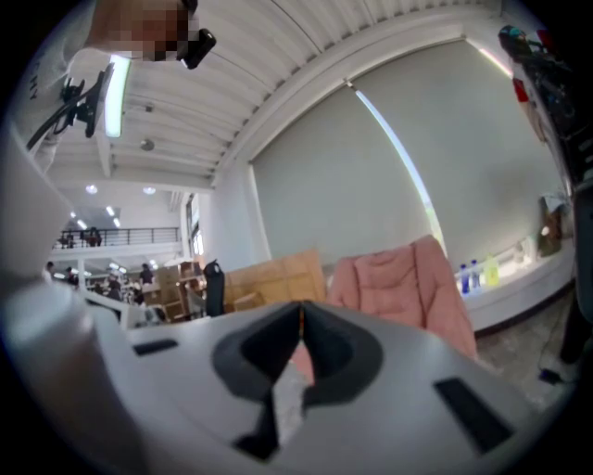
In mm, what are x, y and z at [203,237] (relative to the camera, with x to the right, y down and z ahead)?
(-2228, 95, 2855)

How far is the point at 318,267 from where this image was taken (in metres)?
1.058

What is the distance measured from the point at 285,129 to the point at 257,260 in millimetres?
1678

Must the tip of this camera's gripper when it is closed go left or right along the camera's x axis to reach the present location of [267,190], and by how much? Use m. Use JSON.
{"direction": "left", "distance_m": 0.413}

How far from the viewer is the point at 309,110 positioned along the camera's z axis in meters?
1.299

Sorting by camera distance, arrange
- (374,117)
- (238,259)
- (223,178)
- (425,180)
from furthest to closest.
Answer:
(223,178), (238,259), (374,117), (425,180)

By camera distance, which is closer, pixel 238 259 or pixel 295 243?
pixel 295 243

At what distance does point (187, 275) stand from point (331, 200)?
9.216ft

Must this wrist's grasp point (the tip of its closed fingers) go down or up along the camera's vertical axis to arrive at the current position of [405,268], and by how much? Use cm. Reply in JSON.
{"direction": "down", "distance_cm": 12.9}

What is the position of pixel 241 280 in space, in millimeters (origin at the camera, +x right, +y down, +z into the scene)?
(-770, 618, 1713)

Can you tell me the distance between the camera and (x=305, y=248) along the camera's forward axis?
140.9 cm

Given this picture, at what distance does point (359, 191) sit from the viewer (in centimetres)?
106.3

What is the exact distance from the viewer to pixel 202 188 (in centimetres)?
223.0

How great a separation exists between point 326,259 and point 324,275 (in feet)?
0.499

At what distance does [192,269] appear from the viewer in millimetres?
2320

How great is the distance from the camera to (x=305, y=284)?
3.683 ft

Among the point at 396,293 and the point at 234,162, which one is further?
the point at 234,162

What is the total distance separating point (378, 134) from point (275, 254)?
1619 millimetres

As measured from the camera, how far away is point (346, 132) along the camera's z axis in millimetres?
1085

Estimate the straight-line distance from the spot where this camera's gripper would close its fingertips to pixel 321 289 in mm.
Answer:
1018

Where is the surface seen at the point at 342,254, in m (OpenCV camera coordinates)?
(0.371, 0.181, 1.177)

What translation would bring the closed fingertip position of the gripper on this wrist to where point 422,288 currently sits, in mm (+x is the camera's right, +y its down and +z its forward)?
(580, 201, 399)

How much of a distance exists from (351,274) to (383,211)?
0.550m

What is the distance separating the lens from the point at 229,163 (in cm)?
198.8

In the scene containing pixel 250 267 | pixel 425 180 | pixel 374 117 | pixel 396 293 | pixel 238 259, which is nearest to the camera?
pixel 396 293

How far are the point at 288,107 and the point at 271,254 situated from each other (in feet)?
5.917

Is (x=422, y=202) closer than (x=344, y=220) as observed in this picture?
Yes
